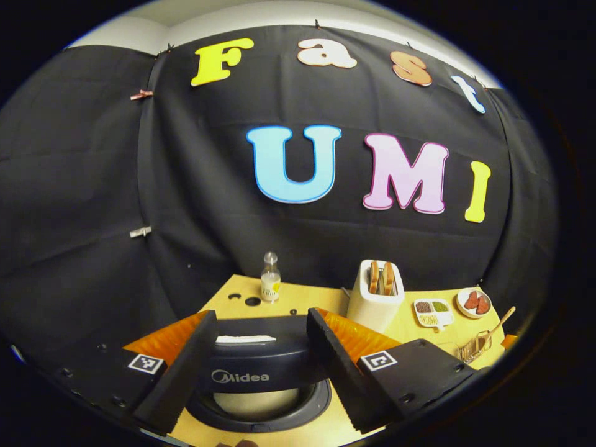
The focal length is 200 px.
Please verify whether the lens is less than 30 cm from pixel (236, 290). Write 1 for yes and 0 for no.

0

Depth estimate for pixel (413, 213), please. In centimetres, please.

About 63.9 cm.

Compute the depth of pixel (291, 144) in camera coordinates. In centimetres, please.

Pixel (291, 144) sits about 63.3 cm away.

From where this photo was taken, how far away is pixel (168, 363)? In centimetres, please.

About 5.5 cm.

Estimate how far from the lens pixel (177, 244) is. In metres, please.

0.741 m, roughly.

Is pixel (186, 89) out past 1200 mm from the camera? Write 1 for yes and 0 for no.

0

